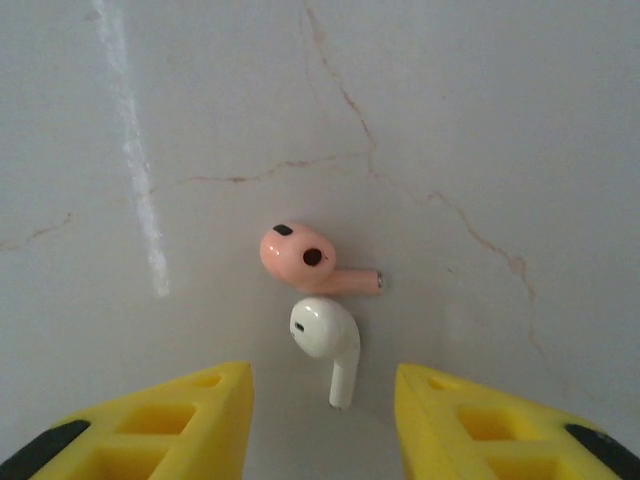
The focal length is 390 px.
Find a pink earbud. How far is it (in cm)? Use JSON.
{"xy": [296, 254], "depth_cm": 8.8}
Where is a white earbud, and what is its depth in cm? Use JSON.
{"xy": [323, 327], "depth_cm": 9.9}
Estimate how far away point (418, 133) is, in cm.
9.7
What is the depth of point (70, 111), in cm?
10.0
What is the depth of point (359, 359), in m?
0.109
